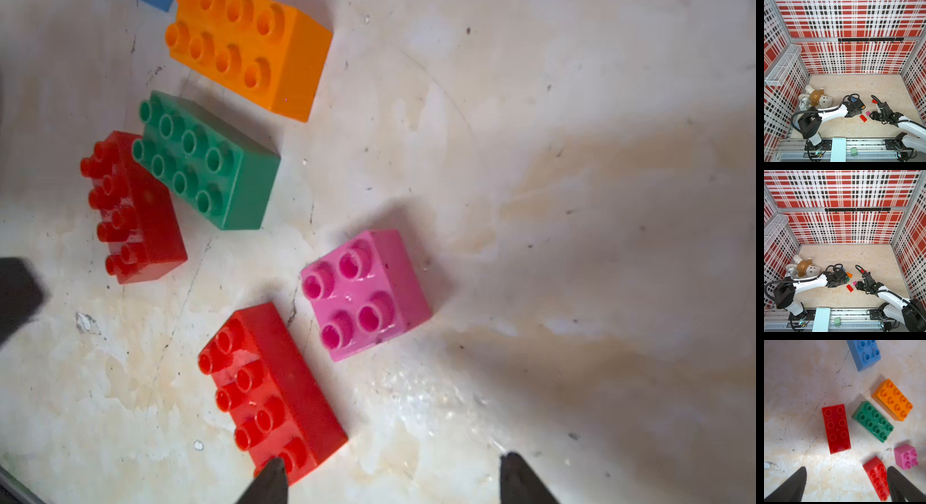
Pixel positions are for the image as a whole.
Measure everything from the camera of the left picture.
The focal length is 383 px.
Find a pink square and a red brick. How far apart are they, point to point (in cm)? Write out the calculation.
Pink square: at (365, 292), depth ≈ 12.1 cm
Red brick: at (271, 392), depth ≈ 15.0 cm
Difference across the image ≈ 5.4 cm
Depth difference = 15.0 - 12.1 = 2.9 cm
Straight-line distance = √(difference across the image² + depth difference²) = √(5.4² + 2.9²) = 6.1 cm
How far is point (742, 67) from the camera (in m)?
0.089
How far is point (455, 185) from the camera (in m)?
0.125
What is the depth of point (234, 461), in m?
0.193
